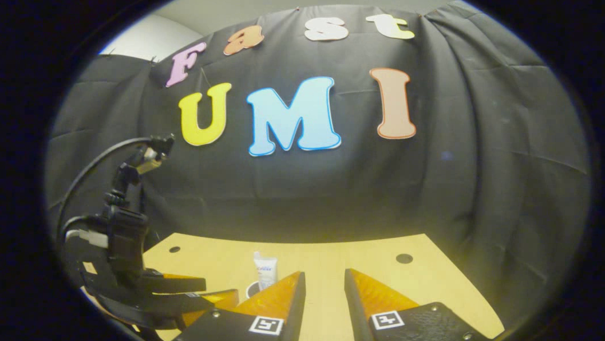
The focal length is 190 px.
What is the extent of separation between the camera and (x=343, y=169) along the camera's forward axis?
2.014 feet

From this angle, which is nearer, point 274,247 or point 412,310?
point 412,310

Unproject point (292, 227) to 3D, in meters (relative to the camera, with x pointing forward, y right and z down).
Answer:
(0.686, -0.043, 0.249)

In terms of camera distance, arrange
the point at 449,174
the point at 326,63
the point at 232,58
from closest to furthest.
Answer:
1. the point at 449,174
2. the point at 326,63
3. the point at 232,58

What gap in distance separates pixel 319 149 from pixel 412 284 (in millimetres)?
551

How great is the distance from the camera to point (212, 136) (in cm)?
73.2

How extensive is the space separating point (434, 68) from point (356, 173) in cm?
61.9

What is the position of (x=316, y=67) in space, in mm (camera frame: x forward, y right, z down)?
(614, 43, -456)

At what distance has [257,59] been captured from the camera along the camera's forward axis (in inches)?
26.15

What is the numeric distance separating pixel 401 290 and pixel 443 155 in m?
0.535

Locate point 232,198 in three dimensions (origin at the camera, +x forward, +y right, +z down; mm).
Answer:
(741, -304, 130)

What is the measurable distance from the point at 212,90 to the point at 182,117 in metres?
0.203

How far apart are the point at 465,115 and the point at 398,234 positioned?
24.08 inches

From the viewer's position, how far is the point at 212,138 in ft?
2.404

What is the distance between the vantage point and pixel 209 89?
0.715 metres

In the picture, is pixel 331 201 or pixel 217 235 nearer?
pixel 331 201

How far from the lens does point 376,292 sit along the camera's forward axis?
86 mm

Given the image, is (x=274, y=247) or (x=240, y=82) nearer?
(x=274, y=247)

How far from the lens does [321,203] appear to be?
0.649 metres

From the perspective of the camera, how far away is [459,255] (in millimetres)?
479

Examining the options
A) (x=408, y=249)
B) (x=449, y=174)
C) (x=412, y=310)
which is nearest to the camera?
(x=412, y=310)

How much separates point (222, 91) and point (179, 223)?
73.2cm

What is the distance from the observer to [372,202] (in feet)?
2.002
